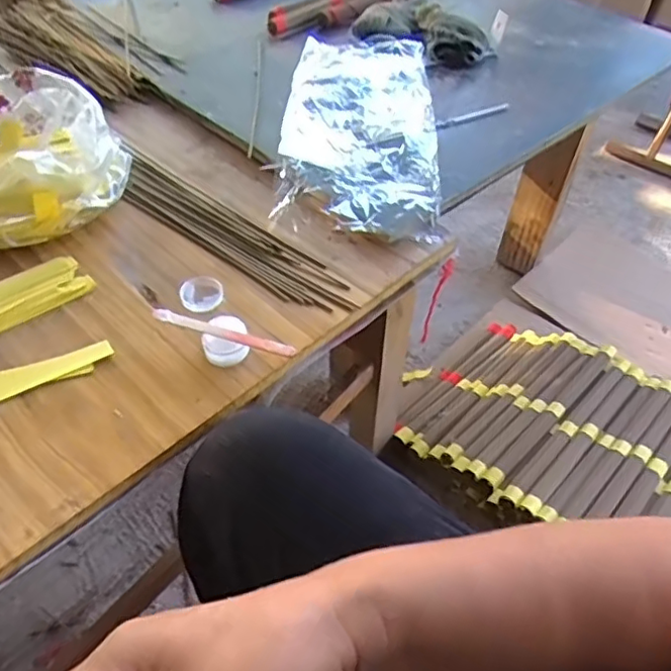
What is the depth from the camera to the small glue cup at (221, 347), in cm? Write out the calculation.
Edges: (224, 315), (224, 368)
Physical span parallel to the image plane ≈ 4.4 cm
Span in the image = 368 − 315 = 53 px
Focal length ≈ 610 px
Depth = focal length × physical span ÷ span in the image = 610 × 4.4 ÷ 53 = 50.6 cm
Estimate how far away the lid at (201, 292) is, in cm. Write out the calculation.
Edges: (178, 294), (224, 294)
Physical span parallel to the image plane ≈ 4.1 cm
Span in the image = 224 − 178 = 46 px
Depth = focal length × physical span ÷ span in the image = 610 × 4.1 ÷ 46 = 54.4 cm
